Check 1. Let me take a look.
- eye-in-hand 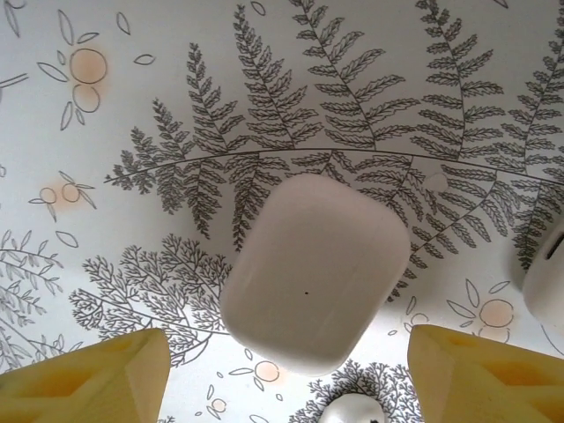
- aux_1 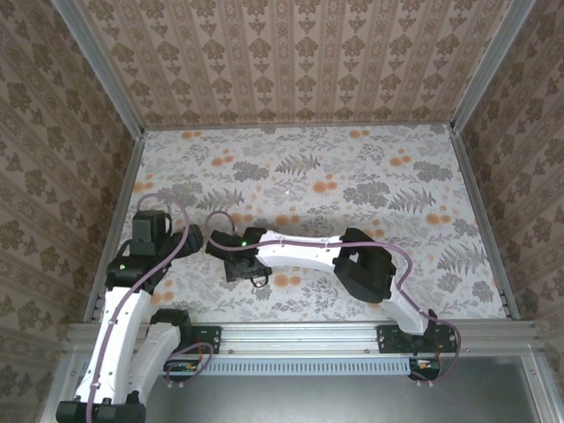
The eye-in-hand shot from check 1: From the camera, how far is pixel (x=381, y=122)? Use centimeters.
10.4 cm

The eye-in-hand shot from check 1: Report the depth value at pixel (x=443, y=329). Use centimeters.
8.6 cm

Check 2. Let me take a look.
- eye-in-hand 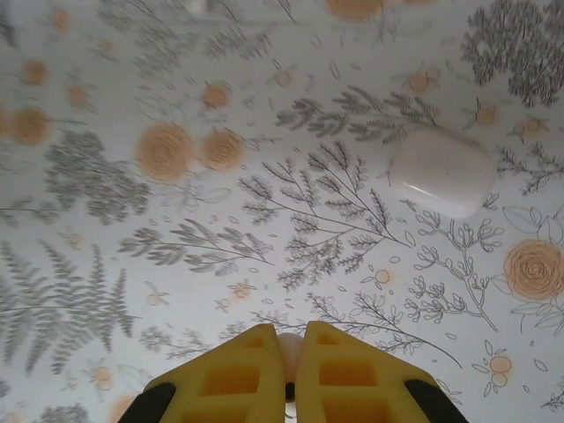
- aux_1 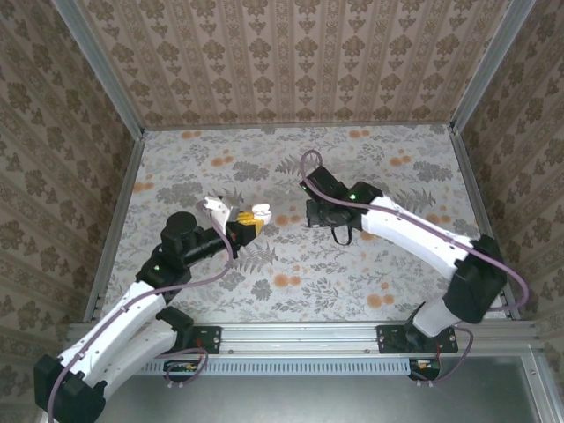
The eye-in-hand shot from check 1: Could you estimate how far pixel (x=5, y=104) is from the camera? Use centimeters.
11.7 cm

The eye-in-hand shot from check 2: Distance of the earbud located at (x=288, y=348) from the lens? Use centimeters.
7.9 cm

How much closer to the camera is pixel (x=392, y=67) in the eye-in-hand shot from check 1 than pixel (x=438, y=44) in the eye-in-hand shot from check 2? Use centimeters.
12.5 cm

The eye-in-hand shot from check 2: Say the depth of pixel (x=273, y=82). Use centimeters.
23.5 cm

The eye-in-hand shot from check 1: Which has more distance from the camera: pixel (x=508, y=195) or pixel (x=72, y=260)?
Pixel (x=72, y=260)

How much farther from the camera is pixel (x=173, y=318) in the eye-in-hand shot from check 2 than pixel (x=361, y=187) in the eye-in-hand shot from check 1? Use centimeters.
13.4 cm

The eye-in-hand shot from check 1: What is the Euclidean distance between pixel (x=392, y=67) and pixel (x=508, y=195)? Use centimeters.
5.2 cm

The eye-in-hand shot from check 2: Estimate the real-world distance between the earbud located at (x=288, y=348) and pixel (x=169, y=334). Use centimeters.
19.2 cm

